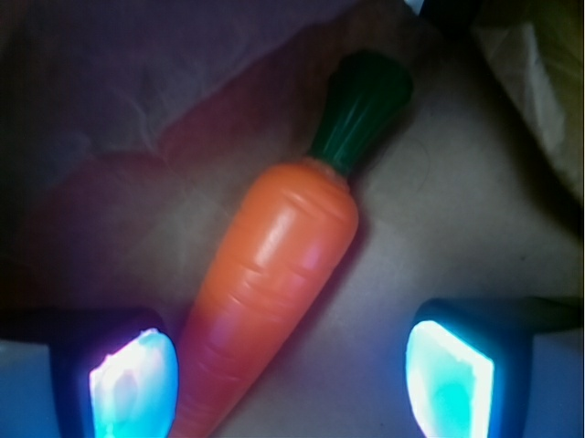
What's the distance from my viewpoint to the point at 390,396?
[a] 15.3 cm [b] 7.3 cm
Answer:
b
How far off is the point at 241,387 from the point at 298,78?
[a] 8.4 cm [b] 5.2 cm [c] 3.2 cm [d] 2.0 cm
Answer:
a
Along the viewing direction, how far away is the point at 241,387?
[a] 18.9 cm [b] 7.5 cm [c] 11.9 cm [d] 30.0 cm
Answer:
b
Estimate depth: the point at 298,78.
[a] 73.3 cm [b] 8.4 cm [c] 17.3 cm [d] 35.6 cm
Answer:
b
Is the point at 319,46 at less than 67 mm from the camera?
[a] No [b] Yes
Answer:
a
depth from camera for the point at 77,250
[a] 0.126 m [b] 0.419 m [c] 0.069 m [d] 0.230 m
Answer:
c
